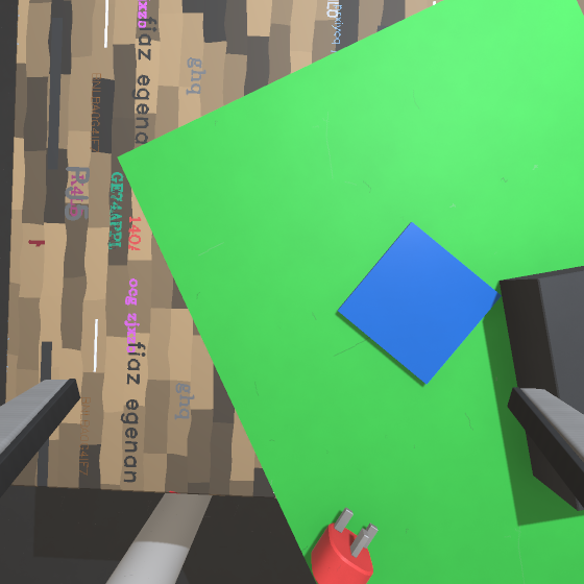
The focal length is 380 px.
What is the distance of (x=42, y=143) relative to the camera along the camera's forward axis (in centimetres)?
30.2

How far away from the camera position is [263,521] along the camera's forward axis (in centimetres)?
95.5

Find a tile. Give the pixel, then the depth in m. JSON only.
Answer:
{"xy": [419, 302], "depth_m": 0.292}

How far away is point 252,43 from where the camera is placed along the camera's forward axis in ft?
0.978

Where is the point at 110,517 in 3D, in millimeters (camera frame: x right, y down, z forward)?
(-461, 572, 962)

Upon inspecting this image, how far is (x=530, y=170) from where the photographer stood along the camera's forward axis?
294mm

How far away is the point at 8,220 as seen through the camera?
962 millimetres

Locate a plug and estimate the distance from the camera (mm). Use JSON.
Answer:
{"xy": [343, 554], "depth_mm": 263}

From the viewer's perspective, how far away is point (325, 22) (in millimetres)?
297

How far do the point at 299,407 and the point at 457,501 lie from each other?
0.469 feet

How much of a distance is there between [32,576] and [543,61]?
1413mm

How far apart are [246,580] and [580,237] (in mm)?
1069

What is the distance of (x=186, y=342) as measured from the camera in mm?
301

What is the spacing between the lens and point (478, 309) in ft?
0.955

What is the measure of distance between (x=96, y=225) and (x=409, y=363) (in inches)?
10.55

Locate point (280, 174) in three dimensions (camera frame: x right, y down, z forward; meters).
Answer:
(-0.009, -0.092, 0.298)
